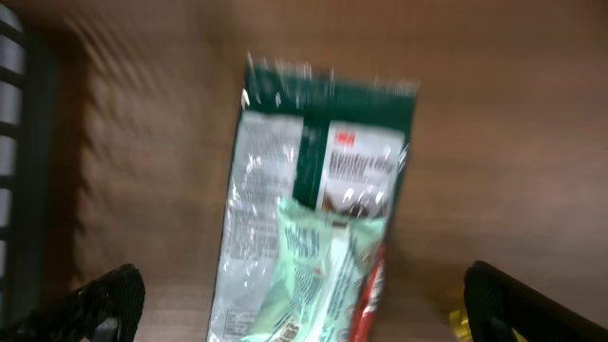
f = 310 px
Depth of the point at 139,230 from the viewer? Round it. 26 cm
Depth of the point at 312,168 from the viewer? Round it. 24 cm
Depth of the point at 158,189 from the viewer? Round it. 26 cm
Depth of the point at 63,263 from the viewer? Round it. 26 cm
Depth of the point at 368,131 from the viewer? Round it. 24 cm
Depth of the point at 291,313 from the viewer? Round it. 22 cm
